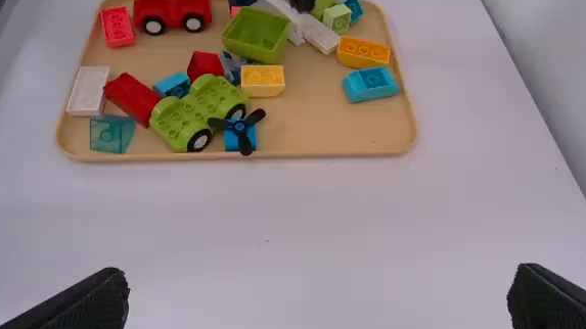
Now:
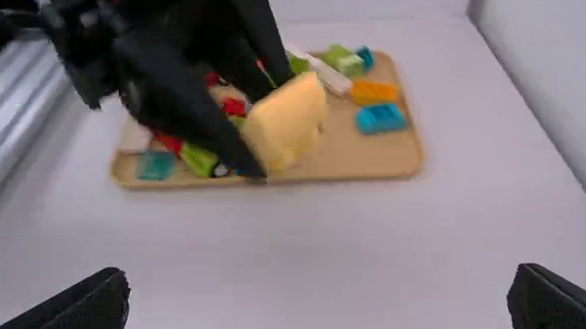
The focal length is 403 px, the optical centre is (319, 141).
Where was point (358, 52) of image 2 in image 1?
[346, 2]
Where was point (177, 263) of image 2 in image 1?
[145, 254]
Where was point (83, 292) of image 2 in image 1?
on the gripper
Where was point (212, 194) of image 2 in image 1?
[182, 170]
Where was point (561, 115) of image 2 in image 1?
[555, 92]
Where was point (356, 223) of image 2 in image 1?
[345, 208]
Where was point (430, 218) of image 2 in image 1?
[421, 203]
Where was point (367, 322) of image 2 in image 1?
[358, 321]
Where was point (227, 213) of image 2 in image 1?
[201, 193]
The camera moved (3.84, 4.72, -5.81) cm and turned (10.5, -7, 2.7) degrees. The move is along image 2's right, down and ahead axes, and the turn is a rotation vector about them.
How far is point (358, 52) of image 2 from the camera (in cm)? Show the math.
Same point in image 1: (346, 2)
Lens distortion: small
Corrected for the turn = (346, 2) rotated by (-10.5, 7, -2.7) degrees = (389, 77)
Parallax in x = 389 - 358 = 31 px
Pixels from centre = 389 - 319 = 70 px
Depth = (focal length * move right - pixels from centre * move ahead) / parallax = (403 * 3.84 - 70 * (-5.81)) / 31 = (1547.52 - (-406.7)) / 31 = 1954.22 / 31 = 63.0 cm
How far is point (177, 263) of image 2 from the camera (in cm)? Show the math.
Same point in image 1: (145, 254)
Lens distortion: small
Corrected for the turn = (145, 254) rotated by (-10.5, 7, -2.7) degrees = (198, 339)
Parallax in y = 339 - 263 = 76 px
Pixels from centre = 339 - 141 = 198 px
Depth = (focal length * move down - pixels from centre * move ahead) / parallax = (403 * 4.72 - 198 * (-5.81)) / 76 = (1902.16 - (-1150.38)) / 76 = 3052.54 / 76 = 40.2 cm
